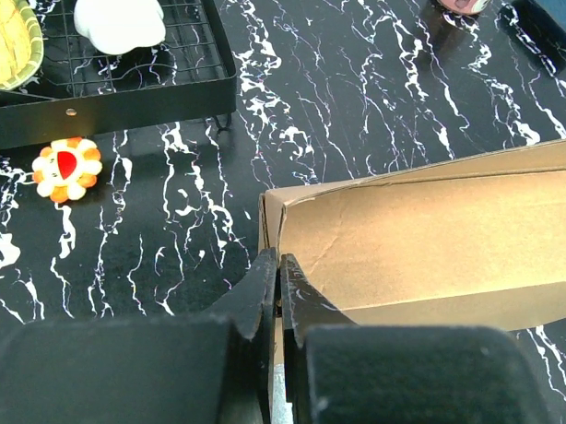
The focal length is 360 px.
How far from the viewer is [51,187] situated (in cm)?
33.4

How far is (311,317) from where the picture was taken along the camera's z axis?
0.075 meters

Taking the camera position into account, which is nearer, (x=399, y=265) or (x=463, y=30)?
(x=399, y=265)

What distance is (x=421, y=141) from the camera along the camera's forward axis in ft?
1.423

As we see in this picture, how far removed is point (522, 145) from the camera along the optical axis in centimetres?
45.4

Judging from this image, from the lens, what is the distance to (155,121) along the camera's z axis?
0.359 m

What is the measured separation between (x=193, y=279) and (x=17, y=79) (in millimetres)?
238

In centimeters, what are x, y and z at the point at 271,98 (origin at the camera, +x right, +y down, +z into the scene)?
(-1.4, -13.6, 43.1)

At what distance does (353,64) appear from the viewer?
0.475 m

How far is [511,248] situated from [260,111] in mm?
307

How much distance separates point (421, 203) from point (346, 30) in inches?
15.59

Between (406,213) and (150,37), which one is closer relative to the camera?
(406,213)

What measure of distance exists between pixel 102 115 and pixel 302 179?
203 millimetres

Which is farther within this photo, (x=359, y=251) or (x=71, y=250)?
(x=71, y=250)

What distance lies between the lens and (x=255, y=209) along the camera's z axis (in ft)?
1.202

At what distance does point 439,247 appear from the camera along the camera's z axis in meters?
0.180

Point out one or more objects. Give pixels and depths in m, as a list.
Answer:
- small flower toy [66,166]: 0.336 m

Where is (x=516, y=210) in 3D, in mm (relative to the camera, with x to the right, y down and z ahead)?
(132, -1, 199)
